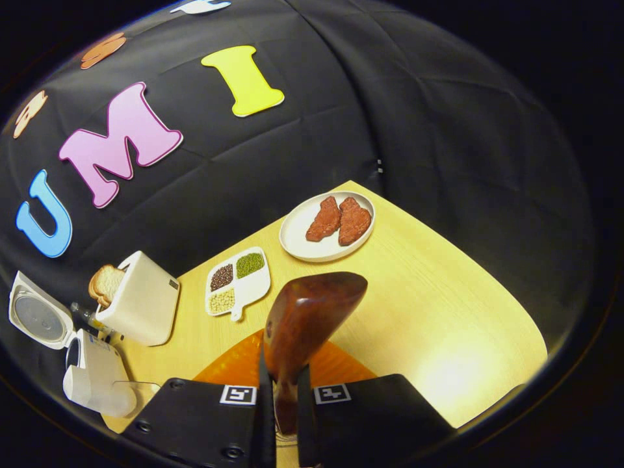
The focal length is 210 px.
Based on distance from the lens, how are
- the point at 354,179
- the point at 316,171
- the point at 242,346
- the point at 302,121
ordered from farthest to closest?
the point at 354,179
the point at 316,171
the point at 302,121
the point at 242,346

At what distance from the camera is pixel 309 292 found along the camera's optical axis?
0.067 m

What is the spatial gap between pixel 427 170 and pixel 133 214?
3.115 feet

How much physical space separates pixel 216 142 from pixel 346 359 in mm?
599

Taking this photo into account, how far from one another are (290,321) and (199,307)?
1.358ft

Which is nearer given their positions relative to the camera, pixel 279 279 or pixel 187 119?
pixel 279 279

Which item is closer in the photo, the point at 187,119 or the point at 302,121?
the point at 187,119

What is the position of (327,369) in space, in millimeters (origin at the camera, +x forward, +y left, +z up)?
(84, -11, -76)

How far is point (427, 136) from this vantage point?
51.9 cm

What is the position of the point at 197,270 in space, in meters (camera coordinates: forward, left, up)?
(0.487, 0.303, -0.111)

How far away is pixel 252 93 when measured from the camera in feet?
1.490

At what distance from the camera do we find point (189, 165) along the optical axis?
0.470m

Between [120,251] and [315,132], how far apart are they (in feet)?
2.529

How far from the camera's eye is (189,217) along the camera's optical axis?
532 mm

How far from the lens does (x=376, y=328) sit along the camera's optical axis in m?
0.227

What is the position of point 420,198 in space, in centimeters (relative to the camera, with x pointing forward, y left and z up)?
(71.8, -42.2, 15.4)

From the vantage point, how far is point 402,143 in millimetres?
613

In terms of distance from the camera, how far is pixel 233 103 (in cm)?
44.5

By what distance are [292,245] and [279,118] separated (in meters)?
0.435

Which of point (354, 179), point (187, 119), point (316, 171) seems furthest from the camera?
point (354, 179)

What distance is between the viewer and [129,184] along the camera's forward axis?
39.5 centimetres

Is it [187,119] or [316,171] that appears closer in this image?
[187,119]

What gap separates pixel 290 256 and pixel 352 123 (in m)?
0.578
